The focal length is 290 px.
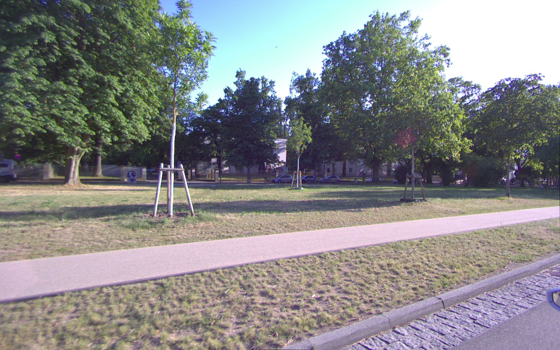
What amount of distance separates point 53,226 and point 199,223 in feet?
9.55

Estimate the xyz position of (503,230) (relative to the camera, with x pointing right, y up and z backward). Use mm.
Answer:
(6018, -1387, -7803)

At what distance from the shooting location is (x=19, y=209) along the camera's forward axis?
27.7 feet

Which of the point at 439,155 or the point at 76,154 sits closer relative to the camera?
the point at 76,154

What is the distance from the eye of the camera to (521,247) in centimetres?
623

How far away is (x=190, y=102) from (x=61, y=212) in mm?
4701

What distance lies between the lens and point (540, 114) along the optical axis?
15405 mm

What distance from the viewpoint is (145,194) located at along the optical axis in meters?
14.4

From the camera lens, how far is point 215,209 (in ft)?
30.2

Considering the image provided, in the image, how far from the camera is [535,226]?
8.37 meters

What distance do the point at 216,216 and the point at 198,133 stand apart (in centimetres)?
4962

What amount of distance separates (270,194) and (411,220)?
29.9 ft

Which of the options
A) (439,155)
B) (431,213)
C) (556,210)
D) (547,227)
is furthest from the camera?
(439,155)

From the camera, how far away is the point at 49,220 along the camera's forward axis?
6818 mm

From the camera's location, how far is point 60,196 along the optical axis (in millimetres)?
12128

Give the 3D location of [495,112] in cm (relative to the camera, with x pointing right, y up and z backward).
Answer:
(1259, 366, -1692)

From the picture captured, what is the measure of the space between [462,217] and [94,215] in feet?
36.6

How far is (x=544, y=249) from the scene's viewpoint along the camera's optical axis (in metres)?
6.10

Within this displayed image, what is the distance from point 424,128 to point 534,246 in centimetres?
778

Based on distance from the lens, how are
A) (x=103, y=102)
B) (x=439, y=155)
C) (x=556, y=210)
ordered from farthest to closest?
1. (x=439, y=155)
2. (x=103, y=102)
3. (x=556, y=210)

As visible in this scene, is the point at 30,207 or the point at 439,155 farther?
the point at 439,155

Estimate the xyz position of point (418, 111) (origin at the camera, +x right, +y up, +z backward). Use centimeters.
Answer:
(617, 285, -1301)

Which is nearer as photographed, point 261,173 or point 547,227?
point 547,227
